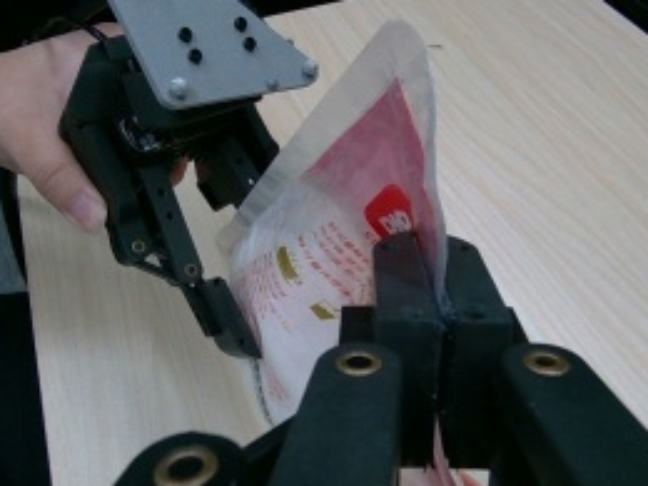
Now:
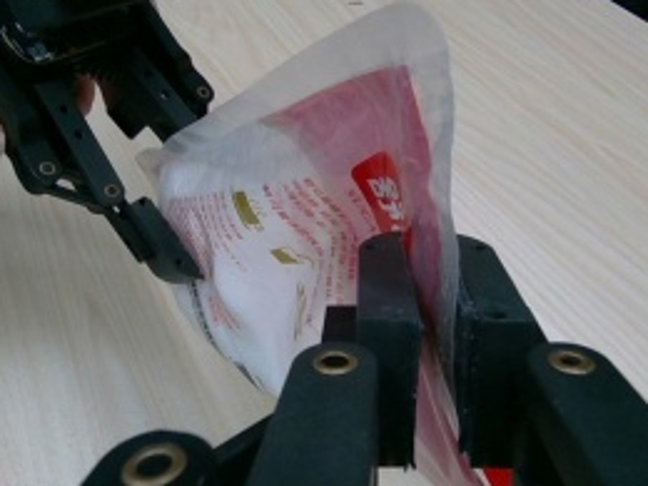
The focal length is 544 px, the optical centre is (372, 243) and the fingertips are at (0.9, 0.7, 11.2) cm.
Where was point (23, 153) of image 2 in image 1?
[120, 231]
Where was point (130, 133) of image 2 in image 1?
[215, 206]
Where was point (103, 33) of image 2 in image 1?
[205, 127]
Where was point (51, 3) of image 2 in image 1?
[167, 113]
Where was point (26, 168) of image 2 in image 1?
[120, 244]
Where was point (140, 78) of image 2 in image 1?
[232, 163]
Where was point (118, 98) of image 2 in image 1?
[209, 176]
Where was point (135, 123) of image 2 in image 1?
[221, 200]
